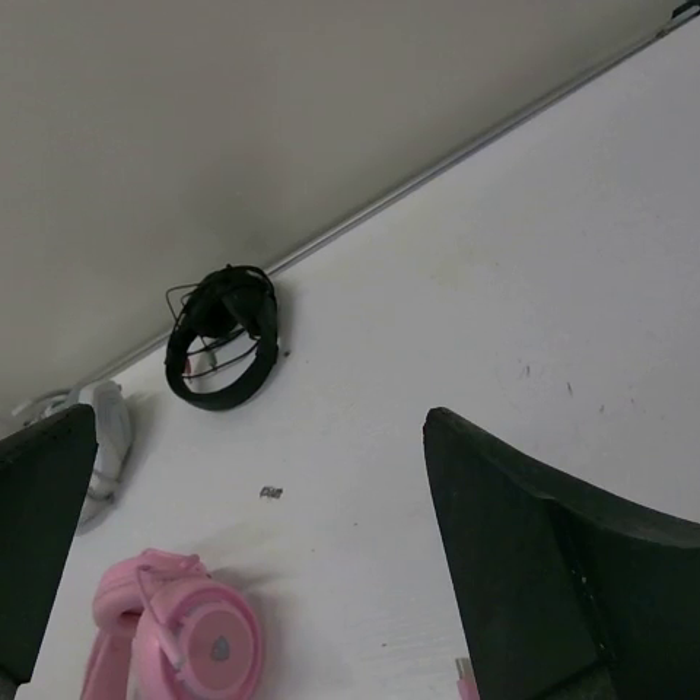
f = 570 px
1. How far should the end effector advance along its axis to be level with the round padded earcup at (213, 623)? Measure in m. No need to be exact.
The along-axis distance from the fingertips to the round padded earcup at (213, 623) works out to 0.04 metres.
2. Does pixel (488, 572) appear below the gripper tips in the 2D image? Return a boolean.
True.
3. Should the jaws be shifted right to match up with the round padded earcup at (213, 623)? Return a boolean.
false
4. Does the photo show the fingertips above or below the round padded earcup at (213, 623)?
The fingertips appear above the round padded earcup at (213, 623) in the photo.
